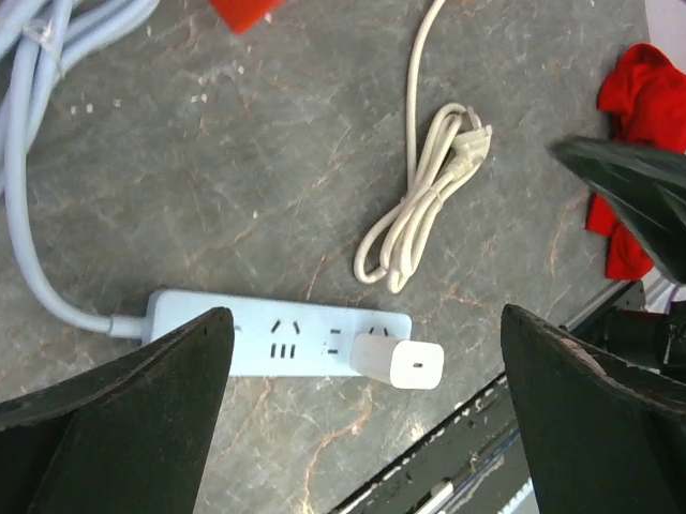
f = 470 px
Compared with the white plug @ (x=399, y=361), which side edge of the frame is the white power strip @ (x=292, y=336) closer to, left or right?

left

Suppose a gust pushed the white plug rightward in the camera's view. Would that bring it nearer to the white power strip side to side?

no

